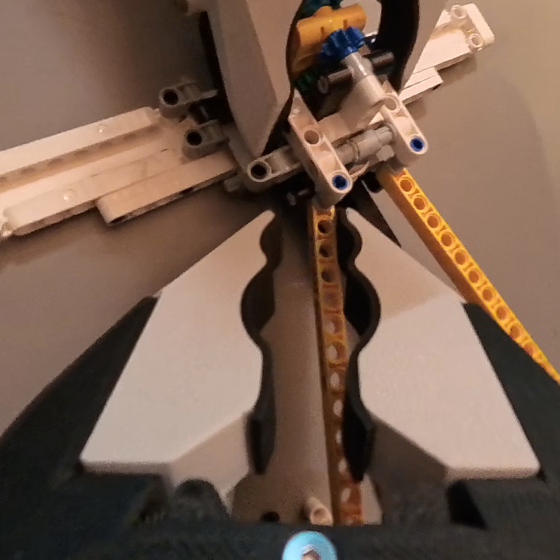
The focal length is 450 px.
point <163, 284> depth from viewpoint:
16.2 centimeters
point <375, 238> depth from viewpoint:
11.3 centimeters
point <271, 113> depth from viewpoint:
12.3 centimeters
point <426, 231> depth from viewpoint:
15.3 centimeters
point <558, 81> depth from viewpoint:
23.1 centimeters
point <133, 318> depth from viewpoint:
9.2 centimeters
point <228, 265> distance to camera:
10.5 centimeters
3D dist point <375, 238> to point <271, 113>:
4.6 centimeters
